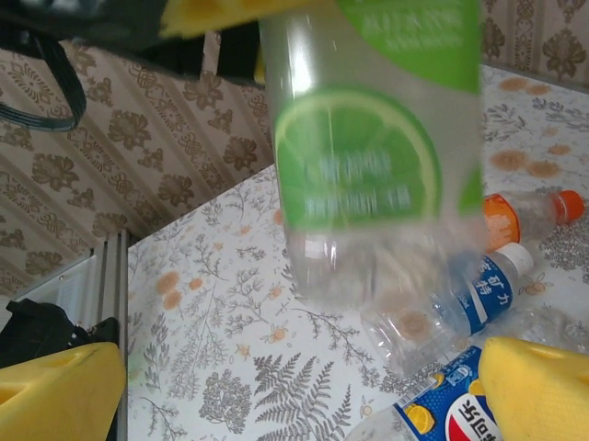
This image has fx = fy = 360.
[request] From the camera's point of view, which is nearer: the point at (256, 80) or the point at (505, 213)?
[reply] the point at (256, 80)
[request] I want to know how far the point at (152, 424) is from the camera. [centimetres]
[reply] 38.0 cm
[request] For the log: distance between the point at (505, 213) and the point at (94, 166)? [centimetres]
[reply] 60.9 cm
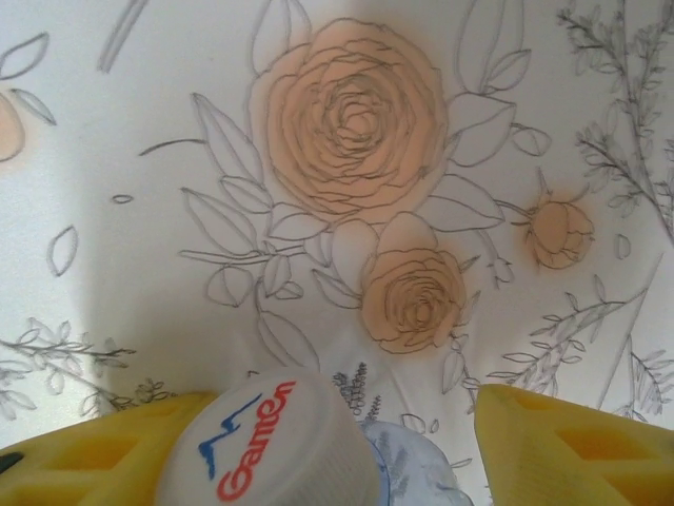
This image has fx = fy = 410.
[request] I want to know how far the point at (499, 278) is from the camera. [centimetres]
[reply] 10.0 cm
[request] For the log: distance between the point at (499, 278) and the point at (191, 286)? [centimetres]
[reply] 7.1 cm
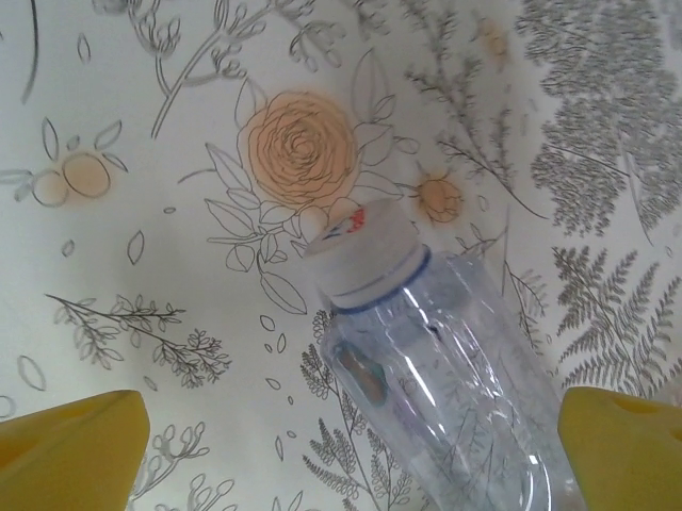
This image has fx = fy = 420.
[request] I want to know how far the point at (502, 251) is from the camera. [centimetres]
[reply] 17.4 cm
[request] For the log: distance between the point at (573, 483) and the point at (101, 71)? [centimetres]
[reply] 25.7 cm
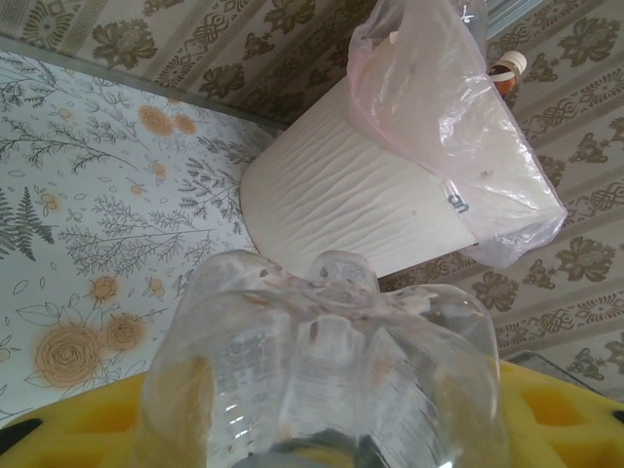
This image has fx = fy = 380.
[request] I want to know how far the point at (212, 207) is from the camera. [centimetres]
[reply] 43.7 cm
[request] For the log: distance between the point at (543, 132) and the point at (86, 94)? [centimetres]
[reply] 60.3 cm
